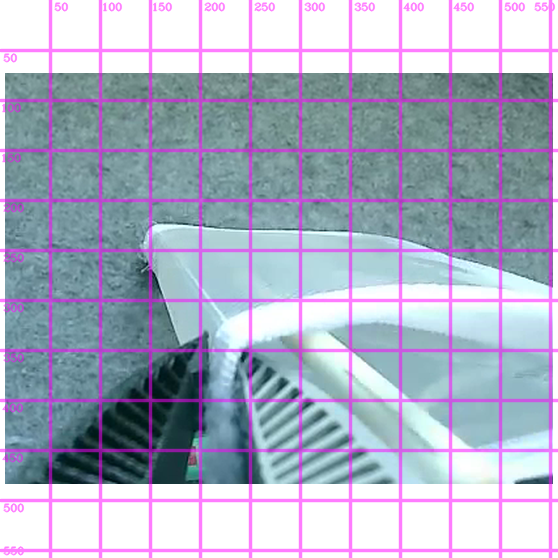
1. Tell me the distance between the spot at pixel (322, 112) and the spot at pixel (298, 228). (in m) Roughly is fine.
0.07 metres
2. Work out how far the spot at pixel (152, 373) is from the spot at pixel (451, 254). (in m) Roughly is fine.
0.25 metres
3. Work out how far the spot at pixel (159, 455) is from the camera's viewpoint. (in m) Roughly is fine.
0.10 metres
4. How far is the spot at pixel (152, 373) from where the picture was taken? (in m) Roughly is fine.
0.12 metres
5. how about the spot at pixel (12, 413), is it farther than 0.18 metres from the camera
yes
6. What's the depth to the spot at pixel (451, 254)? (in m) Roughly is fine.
0.34 metres
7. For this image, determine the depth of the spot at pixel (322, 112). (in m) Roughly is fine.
0.35 metres
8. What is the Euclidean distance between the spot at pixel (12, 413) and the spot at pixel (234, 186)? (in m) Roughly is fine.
0.17 metres
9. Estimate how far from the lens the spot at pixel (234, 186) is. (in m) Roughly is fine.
0.33 metres
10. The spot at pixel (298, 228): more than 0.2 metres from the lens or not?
yes
